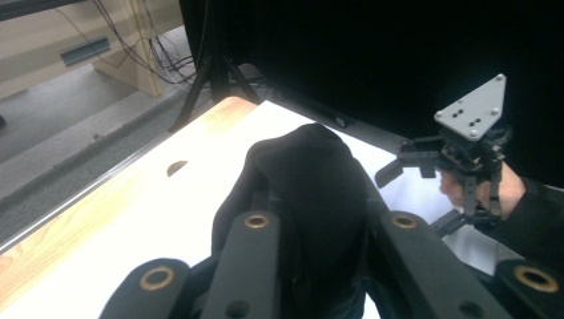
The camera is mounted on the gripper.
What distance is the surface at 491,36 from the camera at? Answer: 1001 mm
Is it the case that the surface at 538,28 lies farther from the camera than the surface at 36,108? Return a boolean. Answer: false
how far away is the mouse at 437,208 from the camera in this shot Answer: no mouse in this image
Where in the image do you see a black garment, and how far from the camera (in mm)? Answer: 313,200, 82 mm
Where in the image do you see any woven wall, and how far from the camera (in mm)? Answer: no woven wall in this image
